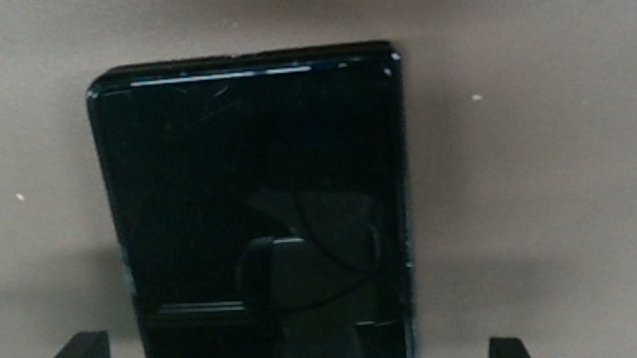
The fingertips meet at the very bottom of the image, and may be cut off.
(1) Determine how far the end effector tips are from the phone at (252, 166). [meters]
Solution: 0.055m.
